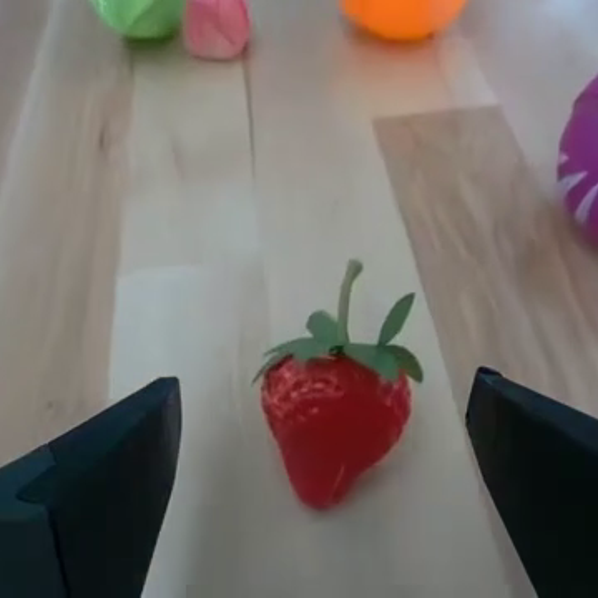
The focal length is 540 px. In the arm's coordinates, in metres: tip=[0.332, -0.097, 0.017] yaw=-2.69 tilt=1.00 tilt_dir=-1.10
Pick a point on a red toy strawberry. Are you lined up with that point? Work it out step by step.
Red toy strawberry: at (334, 384)
Where the gripper would land, going straight down: (321, 398)
Error right in the image ≈ 0.003 m
Error up in the image ≈ 0.000 m
Image right, in the arm's axes = (cos(yaw), sin(yaw)) = (cos(-2.69), sin(-2.69)) = (-0.900, -0.436)
Image up, in the arm's axes = (-sin(yaw), cos(yaw)) = (0.436, -0.900)
Move = error right × image right + error up × image up = 0.003 × (-0.900, -0.436) + 0.000 × (0.436, -0.900) = (-0.003, -0.001) m
Goal = tip + move = (0.332, -0.097) + (-0.003, -0.001) = (0.329, -0.098) m
Distance to move = √((-0.003)² + (-0.001)²) = 0.003 m
Lined up (within 0.02 m)? 0.003 < 0.02, so yes
